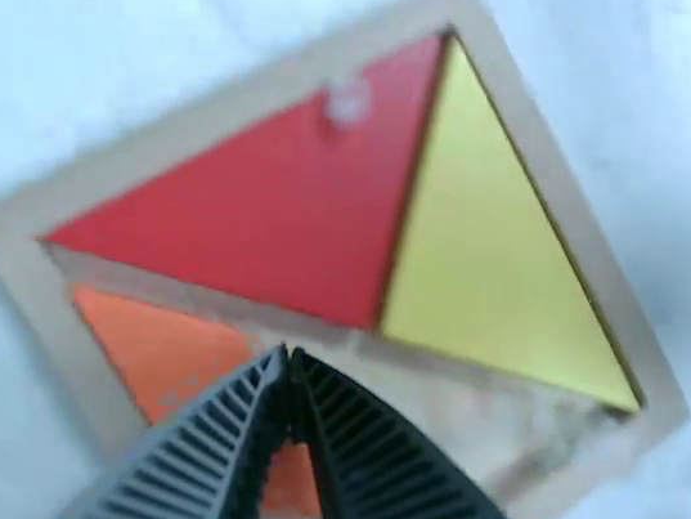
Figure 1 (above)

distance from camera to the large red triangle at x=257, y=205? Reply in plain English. I'd say 123 mm.
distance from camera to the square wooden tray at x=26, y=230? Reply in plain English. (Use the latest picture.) It's about 112 mm away.
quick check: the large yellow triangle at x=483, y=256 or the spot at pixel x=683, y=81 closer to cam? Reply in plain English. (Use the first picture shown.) The closer one is the large yellow triangle at x=483, y=256.
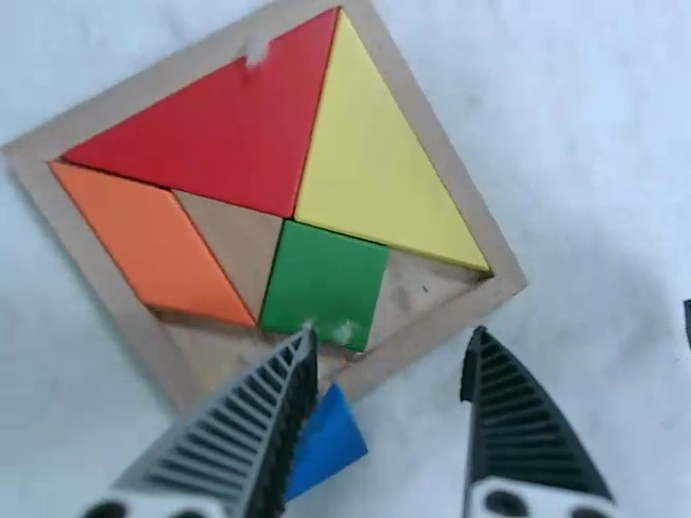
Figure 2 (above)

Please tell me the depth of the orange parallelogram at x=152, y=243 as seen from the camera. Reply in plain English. That's 148 mm.
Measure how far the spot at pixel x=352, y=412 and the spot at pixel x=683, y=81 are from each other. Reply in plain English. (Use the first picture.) Roughly 125 mm.
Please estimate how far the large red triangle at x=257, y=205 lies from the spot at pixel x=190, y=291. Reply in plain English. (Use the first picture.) About 23 mm.
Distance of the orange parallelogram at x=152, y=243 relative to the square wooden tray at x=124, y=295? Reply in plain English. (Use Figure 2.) 18 mm or so.
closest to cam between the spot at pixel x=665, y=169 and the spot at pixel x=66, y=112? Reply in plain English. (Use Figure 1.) The spot at pixel x=66, y=112, it seems.
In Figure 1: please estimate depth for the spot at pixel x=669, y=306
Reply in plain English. 154 mm from the camera.
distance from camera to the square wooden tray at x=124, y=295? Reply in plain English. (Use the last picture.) The camera is 148 mm from the square wooden tray at x=124, y=295.
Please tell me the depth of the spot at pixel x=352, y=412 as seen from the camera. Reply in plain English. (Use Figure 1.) 105 mm.
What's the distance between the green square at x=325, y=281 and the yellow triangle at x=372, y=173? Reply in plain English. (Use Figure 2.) Roughly 38 mm in a straight line.
